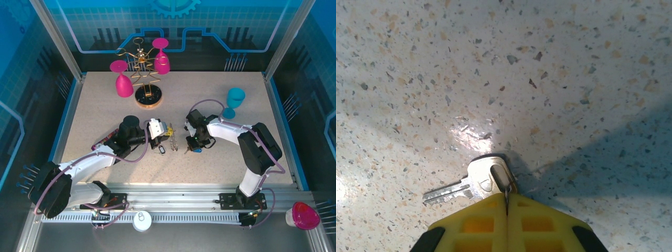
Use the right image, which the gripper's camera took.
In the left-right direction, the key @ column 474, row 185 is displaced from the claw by 1.7cm to the left.
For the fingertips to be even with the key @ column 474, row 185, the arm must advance 0.9cm.
